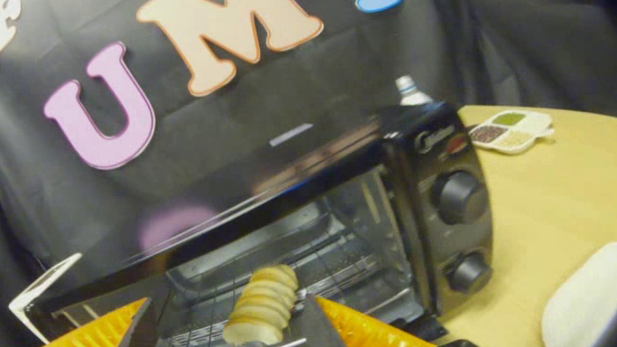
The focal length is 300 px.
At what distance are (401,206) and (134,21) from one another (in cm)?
69.5

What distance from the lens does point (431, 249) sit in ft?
0.601

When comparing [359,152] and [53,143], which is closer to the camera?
[359,152]

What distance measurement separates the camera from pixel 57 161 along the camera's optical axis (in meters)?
0.552

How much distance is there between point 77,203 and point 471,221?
0.808 metres

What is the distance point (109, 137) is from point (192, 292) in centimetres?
48.3

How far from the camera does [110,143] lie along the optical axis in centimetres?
57.0

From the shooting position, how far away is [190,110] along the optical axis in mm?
582

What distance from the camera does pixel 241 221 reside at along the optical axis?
5.83 inches

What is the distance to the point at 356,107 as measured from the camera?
646 millimetres

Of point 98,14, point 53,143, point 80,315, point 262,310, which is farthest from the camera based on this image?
point 53,143

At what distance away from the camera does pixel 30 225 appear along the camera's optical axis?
0.557 metres

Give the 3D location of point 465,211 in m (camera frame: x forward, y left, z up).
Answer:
(0.164, -0.100, -0.024)

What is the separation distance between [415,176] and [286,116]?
1.607ft

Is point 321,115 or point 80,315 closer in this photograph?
point 80,315

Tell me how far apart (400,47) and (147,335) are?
2.455 ft

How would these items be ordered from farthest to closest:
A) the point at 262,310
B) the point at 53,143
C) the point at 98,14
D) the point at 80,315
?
1. the point at 53,143
2. the point at 98,14
3. the point at 262,310
4. the point at 80,315

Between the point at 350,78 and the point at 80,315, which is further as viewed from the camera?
the point at 350,78

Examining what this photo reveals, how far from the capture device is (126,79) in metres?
0.540

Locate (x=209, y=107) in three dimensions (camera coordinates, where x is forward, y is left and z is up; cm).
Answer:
(58.8, 20.4, 16.2)

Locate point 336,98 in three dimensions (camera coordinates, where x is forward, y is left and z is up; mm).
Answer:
(632, -68, 185)

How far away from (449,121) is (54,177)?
2.735ft

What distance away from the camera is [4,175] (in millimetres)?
512
